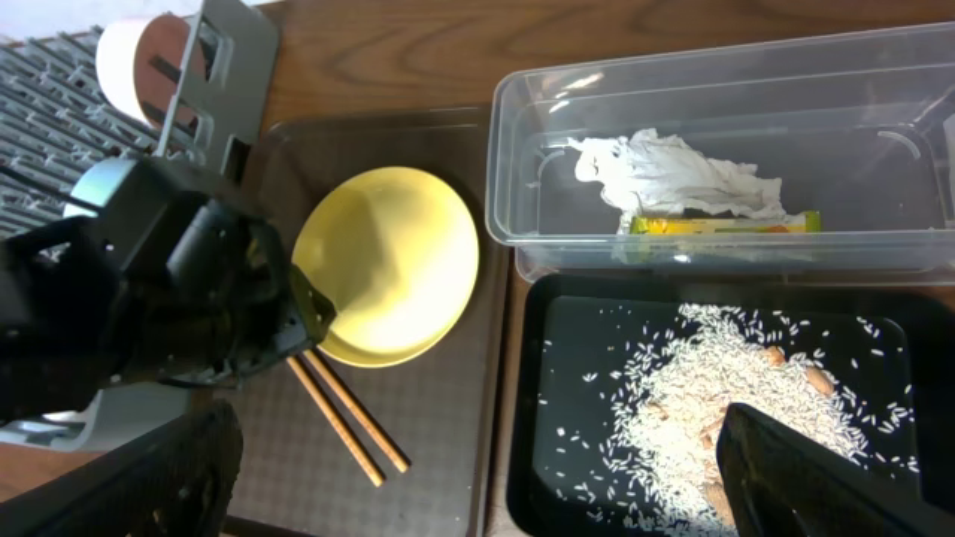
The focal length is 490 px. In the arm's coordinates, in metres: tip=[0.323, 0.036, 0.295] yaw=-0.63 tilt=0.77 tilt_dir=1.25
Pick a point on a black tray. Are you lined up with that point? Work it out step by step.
Black tray: at (913, 319)
Going straight down, the gripper lands at: (587, 422)
Offset right in the image ≈ 0.220 m
Offset up in the image ≈ 0.068 m
Image right, in the arm's axes = (cos(yaw), sin(yaw)) = (cos(-0.63), sin(-0.63)) = (0.808, -0.589)
Image up, in the arm's axes = (-sin(yaw), cos(yaw)) = (0.589, 0.808)
Move = offset right × image right + offset up × image up = 0.220 × (0.808, -0.589) + 0.068 × (0.589, 0.808) = (0.218, -0.075) m
Target = tip + move = (0.323, 0.036) + (0.218, -0.075) = (0.541, -0.039) m
Distance to move = √(0.218² + (-0.075)²) = 0.231 m
Lined up (within 0.02 m)? 0.231 ≥ 0.02, so no
